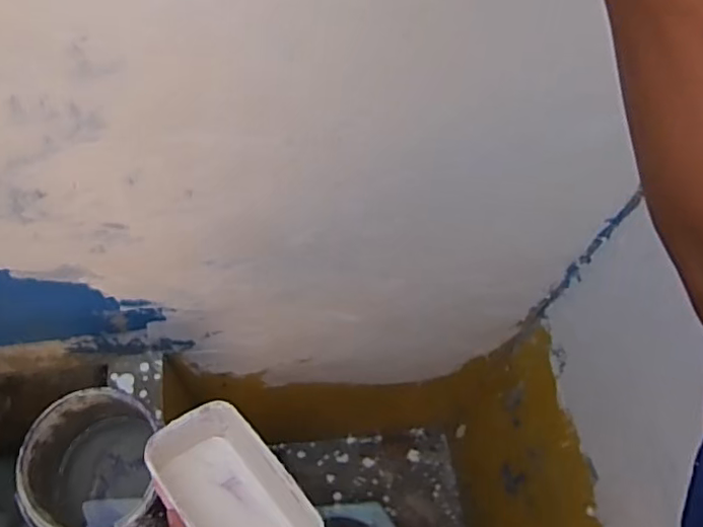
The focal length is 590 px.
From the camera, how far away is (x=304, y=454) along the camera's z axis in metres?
1.659

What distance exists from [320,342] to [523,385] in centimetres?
40.5

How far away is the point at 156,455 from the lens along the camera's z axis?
0.580 m

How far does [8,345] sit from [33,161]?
467 mm

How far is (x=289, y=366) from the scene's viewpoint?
42.45 inches

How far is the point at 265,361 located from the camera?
1.059 m

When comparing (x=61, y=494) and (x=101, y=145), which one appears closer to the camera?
(x=101, y=145)

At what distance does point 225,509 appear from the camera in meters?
0.606

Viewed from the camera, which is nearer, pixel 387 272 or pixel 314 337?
pixel 387 272

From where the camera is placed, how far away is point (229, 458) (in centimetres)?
64.9

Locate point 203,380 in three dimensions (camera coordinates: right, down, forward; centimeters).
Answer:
(-27.9, 21.9, 106.0)

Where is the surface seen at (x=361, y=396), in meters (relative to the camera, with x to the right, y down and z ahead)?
(0.020, 0.378, 1.659)

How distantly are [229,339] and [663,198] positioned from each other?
732 mm

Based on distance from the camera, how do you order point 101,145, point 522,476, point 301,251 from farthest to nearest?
point 522,476 → point 301,251 → point 101,145

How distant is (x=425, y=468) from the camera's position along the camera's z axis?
1.643 metres

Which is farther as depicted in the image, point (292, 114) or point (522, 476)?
point (522, 476)

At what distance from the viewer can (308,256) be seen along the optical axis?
75.3 cm

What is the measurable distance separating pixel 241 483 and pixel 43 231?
35.6 centimetres

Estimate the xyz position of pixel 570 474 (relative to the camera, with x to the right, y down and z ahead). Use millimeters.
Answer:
(340, 339, 977)

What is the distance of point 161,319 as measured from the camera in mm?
849

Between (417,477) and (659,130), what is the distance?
144.6 centimetres

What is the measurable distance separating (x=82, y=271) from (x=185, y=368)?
14.94 inches

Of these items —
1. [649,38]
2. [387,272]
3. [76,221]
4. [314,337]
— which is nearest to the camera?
[649,38]
